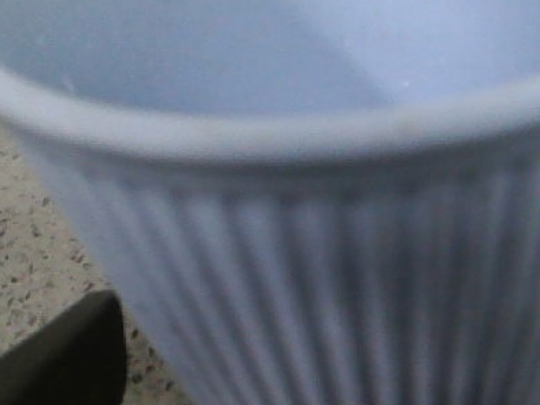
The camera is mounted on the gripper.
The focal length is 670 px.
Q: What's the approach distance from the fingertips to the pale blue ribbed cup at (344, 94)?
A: Approximately 2.6 centimeters.
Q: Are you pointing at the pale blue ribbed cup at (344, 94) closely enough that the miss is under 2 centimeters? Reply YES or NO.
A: NO
